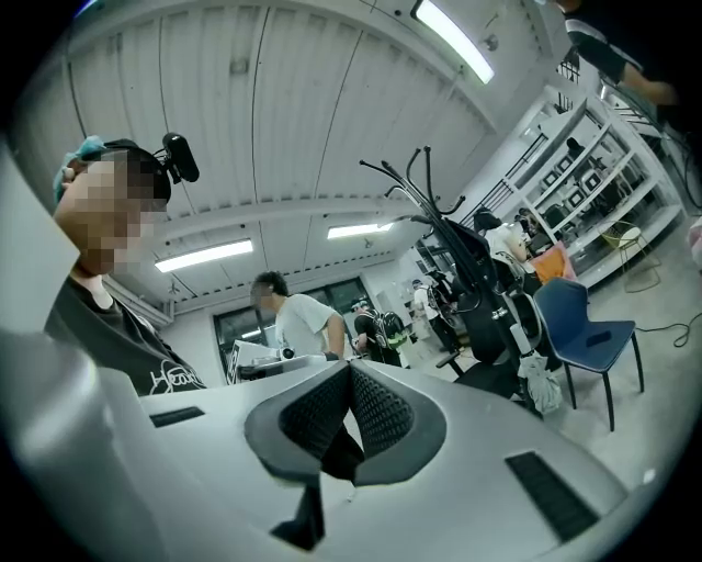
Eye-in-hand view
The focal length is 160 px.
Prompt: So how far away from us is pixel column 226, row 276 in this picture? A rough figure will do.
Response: 8 feet.

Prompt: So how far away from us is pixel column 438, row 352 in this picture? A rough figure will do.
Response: 11 feet.

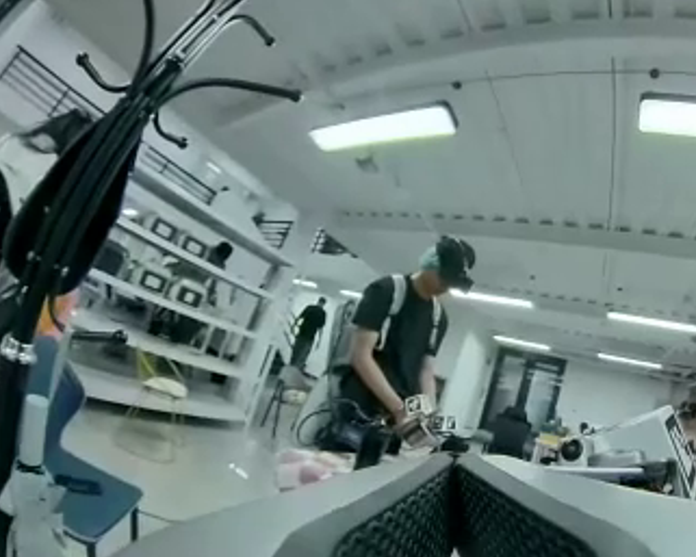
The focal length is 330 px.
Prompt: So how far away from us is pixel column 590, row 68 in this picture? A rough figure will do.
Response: 4 feet.

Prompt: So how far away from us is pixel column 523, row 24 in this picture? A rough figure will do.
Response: 4 feet.

